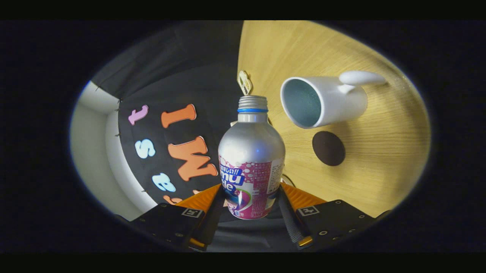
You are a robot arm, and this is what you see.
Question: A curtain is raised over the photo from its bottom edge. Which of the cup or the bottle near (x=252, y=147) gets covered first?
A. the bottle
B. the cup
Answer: A

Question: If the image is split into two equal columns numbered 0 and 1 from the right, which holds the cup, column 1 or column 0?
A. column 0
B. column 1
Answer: A

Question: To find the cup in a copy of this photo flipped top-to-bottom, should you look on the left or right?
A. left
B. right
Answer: B

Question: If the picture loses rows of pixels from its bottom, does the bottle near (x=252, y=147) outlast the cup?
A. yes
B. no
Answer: B

